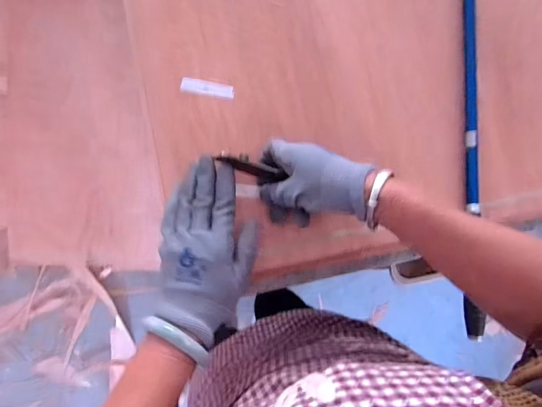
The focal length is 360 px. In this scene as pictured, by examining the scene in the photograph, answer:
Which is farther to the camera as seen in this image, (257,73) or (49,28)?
(49,28)

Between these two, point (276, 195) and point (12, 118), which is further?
point (12, 118)

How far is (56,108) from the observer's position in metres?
1.071

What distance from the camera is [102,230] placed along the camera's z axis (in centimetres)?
110.2

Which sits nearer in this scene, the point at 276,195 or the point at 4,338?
the point at 276,195

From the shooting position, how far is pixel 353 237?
417 mm

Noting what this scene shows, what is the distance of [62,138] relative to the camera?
108.3cm

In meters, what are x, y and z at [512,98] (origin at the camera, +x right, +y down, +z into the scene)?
(0.313, -0.137, 0.467)

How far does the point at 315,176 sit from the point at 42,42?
3.661ft

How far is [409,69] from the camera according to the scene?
0.428 metres

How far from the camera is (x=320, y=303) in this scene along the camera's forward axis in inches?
49.92

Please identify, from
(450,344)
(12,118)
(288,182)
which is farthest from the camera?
(450,344)

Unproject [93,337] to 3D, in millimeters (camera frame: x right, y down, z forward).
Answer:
(-550, 415, 1114)

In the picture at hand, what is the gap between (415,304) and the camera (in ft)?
4.007

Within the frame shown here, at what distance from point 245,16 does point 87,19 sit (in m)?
0.905

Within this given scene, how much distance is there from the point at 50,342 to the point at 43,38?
909mm

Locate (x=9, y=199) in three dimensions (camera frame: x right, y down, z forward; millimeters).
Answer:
(-769, -12, 1062)

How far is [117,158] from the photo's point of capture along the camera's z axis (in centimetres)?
110.0

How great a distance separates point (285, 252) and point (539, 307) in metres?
0.229

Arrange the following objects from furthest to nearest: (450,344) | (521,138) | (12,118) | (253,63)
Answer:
(450,344) → (12,118) → (521,138) → (253,63)

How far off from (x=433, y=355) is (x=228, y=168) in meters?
1.175

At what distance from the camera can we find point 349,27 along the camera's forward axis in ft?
1.365

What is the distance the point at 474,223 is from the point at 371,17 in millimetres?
273
